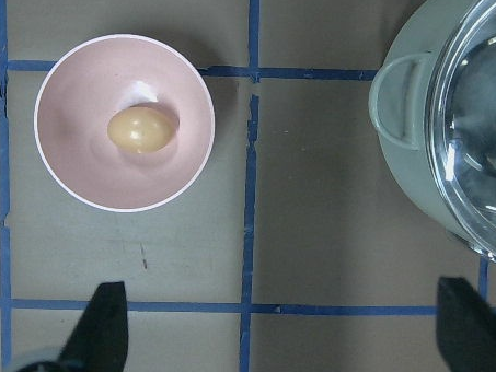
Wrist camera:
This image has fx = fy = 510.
Query: I'm trying to figure out which is farther from the gripper's fingertips, the egg at pixel (141,130) or the pot at pixel (477,101). Which is it?
Result: The pot.
Query: Is the pink bowl at pixel (112,73) to the right of the pot at pixel (477,101) or to the left of it, in the image?
Result: Left.
Query: Which way does the pink bowl at pixel (112,73) have to go in the picture to reach the egg at pixel (141,130)? Up or down?
Result: Down.
